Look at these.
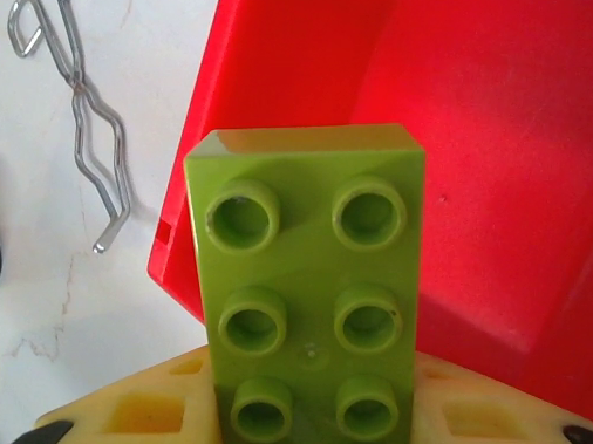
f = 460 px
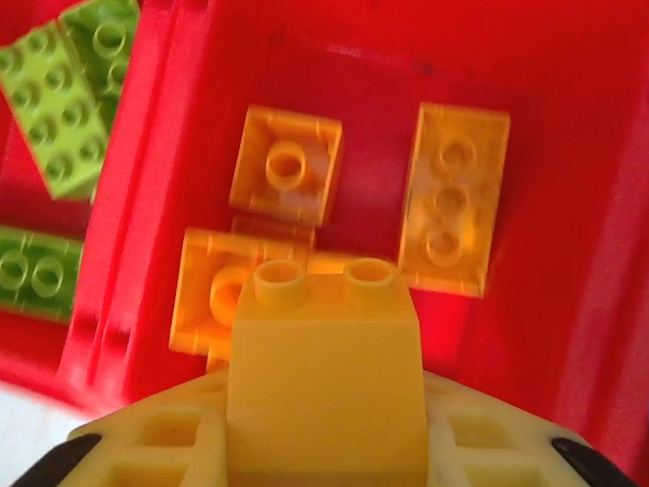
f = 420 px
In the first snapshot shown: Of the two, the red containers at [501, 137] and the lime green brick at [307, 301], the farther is the red containers.
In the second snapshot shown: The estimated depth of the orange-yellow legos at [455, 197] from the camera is 6.0 in.
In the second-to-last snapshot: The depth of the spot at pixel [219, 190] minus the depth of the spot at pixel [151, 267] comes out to -3.7 in.
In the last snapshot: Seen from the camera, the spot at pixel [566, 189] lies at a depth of 4.7 in.
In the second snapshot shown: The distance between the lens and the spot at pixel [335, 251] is 7.0 in.
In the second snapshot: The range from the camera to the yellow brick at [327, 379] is 2.5 in.
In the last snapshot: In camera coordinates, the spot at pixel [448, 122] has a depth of 6.1 in.
